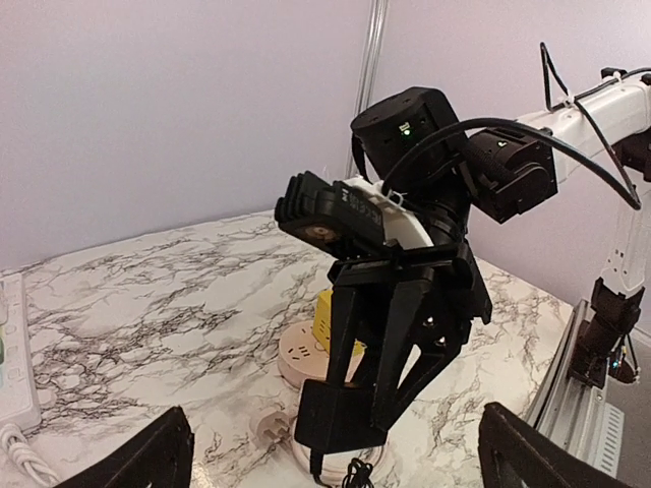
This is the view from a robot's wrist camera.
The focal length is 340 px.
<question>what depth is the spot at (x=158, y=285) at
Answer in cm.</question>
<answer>50 centimeters</answer>
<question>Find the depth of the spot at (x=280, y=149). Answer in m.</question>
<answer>0.82 meters</answer>
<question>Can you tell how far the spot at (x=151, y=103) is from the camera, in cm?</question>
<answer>55 centimeters</answer>
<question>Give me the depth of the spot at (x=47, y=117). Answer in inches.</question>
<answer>16 inches</answer>
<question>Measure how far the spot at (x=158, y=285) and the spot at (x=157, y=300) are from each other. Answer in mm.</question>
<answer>43 millimeters</answer>
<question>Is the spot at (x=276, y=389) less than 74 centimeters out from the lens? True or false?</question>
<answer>True</answer>
